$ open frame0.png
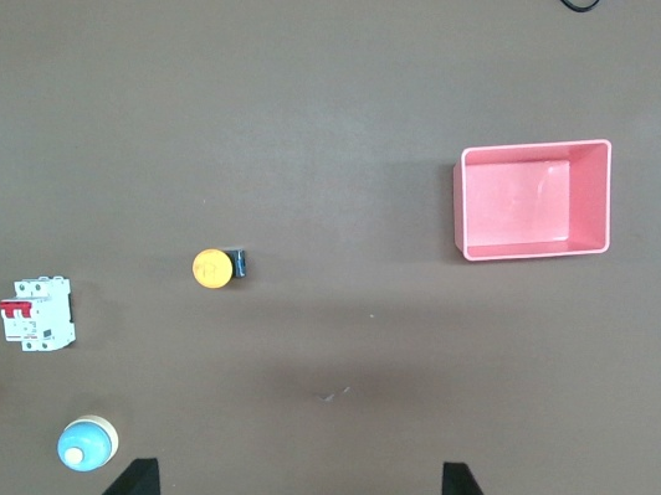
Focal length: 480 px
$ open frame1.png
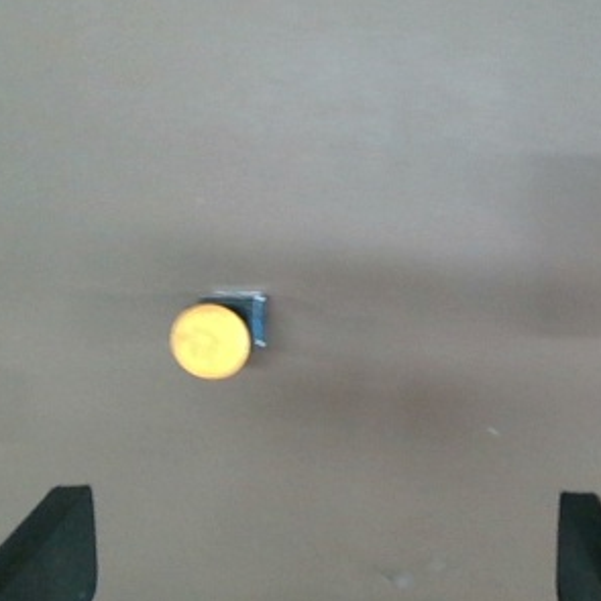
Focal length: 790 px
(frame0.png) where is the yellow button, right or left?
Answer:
left
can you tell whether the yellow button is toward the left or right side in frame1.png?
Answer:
left
